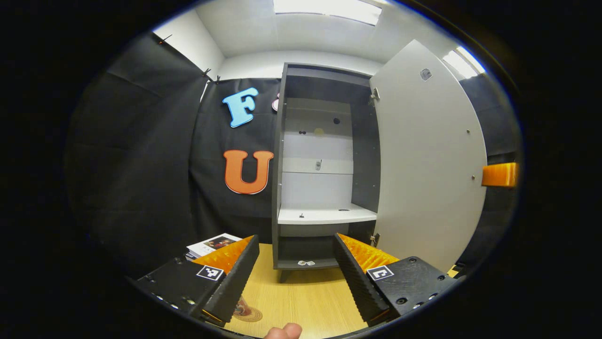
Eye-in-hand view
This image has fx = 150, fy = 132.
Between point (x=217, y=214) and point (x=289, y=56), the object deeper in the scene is point (x=289, y=56).
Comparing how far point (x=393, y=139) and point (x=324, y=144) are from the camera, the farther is point (x=324, y=144).
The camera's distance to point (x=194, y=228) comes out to 759mm.
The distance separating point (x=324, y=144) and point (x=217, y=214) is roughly 794mm.
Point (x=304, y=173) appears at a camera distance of 697mm.
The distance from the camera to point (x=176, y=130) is 686mm.
